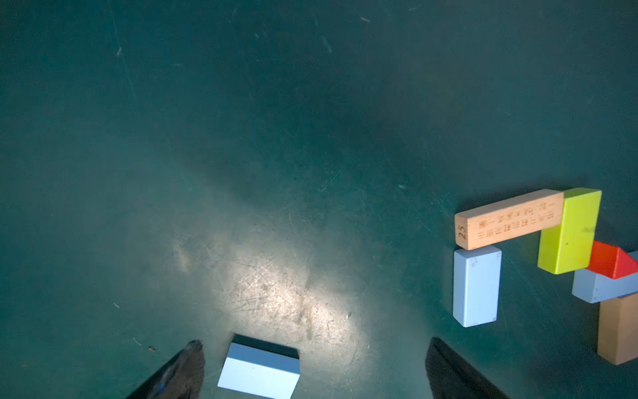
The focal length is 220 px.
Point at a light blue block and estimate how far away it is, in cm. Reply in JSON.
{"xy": [477, 263], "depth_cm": 17.0}
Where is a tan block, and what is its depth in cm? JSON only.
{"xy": [501, 220], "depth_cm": 16.3}
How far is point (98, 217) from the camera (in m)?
0.149
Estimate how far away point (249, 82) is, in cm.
13.8
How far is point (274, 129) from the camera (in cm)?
14.6
